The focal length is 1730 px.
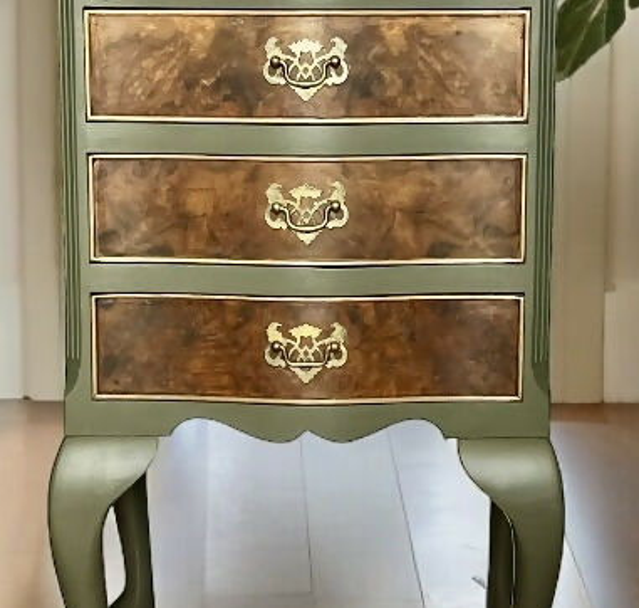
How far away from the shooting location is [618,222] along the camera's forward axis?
282 centimetres

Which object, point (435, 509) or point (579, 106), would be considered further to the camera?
point (579, 106)

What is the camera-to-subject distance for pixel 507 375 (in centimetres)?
160

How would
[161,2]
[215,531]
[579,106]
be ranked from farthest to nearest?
1. [579,106]
2. [215,531]
3. [161,2]

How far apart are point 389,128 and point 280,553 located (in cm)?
79

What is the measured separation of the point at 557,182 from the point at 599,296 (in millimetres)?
201

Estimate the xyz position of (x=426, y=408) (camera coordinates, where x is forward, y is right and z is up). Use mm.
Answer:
(1607, 99, -97)

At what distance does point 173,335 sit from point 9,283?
129cm

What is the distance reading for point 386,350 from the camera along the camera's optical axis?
1590mm

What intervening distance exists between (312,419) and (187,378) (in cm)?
12

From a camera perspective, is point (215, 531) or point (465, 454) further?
point (215, 531)

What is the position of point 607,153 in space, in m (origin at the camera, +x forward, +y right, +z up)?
(2.80, 0.47, 0.24)

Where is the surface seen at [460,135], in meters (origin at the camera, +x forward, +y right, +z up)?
(1.55, 0.13, 0.15)

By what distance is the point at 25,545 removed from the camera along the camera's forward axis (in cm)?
219

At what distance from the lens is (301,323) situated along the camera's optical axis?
5.17 feet

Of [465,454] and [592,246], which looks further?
[592,246]

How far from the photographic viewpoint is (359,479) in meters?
2.45

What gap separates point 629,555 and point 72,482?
0.84 m

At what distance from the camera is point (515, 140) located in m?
1.56

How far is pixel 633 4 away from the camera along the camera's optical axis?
1812 millimetres

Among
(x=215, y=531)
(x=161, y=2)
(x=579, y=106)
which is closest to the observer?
(x=161, y=2)

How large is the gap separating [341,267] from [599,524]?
0.85 meters

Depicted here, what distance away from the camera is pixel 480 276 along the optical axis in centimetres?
158
